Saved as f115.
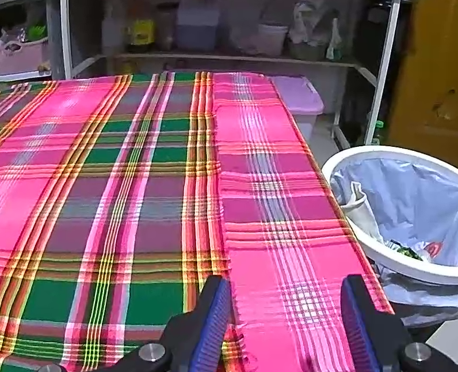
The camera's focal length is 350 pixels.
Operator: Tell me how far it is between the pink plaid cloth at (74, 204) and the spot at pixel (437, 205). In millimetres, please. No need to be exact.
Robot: 451
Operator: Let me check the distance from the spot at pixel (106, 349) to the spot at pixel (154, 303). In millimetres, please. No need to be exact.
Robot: 45
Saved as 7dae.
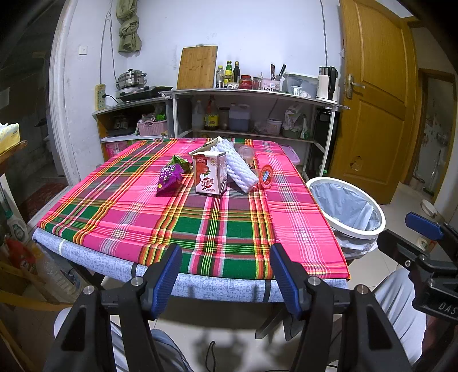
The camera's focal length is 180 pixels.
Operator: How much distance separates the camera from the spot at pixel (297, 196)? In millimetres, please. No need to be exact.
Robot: 326
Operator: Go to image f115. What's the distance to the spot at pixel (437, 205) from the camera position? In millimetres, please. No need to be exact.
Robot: 434
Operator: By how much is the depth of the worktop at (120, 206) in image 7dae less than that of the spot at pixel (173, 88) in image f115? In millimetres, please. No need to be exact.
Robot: 268
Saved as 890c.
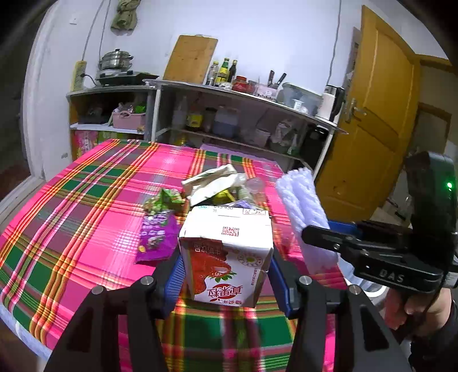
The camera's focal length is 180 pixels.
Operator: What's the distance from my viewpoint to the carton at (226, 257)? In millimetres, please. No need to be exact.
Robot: 94
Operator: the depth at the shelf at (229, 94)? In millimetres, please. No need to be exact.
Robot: 825
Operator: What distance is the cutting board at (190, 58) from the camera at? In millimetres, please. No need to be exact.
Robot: 944
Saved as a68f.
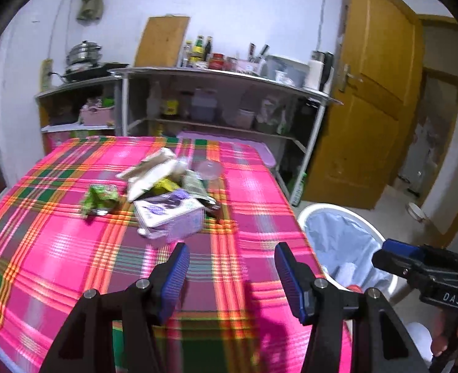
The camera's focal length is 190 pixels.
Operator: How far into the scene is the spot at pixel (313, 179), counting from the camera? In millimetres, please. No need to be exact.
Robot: 1184
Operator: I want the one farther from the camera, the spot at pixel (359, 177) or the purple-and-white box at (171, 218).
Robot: spot at pixel (359, 177)
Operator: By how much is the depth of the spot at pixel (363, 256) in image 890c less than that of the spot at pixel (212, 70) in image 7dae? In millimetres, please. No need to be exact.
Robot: 1043
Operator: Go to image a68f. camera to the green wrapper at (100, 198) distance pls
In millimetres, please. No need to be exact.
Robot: 205
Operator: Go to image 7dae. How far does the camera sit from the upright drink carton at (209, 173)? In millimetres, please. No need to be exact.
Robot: 302
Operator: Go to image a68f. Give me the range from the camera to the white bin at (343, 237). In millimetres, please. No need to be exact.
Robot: 380
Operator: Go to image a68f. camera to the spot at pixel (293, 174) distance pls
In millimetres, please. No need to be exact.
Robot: 1209
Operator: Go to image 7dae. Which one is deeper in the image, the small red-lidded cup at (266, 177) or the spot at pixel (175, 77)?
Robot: spot at pixel (175, 77)
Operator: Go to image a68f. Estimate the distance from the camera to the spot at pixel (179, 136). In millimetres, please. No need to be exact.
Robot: 1074
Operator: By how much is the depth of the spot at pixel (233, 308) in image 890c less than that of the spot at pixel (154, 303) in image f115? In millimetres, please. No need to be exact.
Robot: 49
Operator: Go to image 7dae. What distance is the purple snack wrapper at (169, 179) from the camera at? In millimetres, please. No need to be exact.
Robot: 304
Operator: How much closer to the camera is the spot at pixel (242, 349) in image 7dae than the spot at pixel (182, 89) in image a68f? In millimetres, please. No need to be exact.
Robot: 625
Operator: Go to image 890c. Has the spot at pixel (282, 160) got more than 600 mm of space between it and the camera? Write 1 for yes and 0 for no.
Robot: 1
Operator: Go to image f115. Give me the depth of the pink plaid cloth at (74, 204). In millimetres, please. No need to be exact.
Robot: 298
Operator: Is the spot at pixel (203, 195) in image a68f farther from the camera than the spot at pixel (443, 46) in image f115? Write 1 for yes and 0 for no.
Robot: 0
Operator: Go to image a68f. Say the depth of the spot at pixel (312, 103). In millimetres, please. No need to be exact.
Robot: 1189
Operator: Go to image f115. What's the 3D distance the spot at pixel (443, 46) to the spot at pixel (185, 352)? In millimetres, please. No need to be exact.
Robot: 1329
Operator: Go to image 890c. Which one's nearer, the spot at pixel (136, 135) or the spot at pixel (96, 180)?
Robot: spot at pixel (96, 180)
